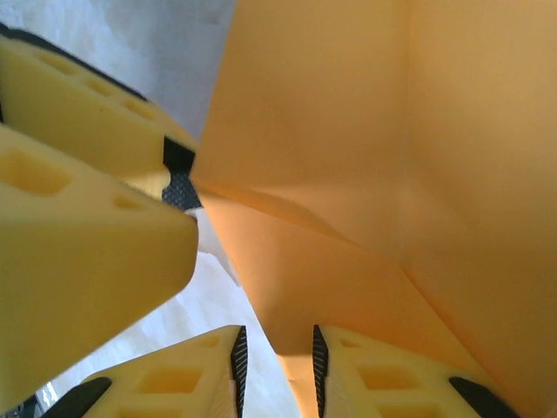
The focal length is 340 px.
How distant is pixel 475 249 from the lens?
0.250ft

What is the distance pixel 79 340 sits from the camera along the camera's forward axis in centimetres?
5.4

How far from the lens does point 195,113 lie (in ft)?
0.440

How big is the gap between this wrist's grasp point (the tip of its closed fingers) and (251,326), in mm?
36

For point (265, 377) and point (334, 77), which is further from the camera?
point (265, 377)

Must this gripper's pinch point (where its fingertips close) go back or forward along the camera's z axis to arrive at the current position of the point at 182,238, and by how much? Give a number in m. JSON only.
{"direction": "back", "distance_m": 0.030}

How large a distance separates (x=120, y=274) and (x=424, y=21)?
0.083 metres

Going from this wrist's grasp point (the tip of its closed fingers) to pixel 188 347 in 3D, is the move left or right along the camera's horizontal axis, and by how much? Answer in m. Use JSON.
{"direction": "left", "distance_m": 0.021}

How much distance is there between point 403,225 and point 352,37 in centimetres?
4.8

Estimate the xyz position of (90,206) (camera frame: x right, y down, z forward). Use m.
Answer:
(-0.028, -0.001, 0.051)

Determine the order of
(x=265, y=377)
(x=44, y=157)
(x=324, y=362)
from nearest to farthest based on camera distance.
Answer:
(x=44, y=157)
(x=324, y=362)
(x=265, y=377)

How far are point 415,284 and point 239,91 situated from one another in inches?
2.63

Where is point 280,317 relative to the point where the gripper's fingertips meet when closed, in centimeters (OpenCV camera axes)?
(0.0, -0.6, 0.2)

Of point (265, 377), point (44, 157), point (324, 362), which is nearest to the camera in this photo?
point (44, 157)

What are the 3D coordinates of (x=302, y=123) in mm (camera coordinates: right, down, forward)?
(6, -23, 87)

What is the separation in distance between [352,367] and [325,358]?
12 mm

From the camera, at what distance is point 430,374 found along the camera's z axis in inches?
2.55

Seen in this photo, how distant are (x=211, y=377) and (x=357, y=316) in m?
0.042

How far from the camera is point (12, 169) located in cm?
5.3

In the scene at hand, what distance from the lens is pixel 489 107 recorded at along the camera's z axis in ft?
0.234

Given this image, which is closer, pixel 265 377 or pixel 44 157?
pixel 44 157

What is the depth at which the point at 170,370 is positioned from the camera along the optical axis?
7.1 centimetres

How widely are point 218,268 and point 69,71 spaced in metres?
0.081

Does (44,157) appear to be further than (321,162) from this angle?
No

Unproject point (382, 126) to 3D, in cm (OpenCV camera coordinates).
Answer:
(2.6, -2.1, 8.5)

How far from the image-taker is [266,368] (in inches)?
4.85

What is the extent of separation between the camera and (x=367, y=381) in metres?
0.070
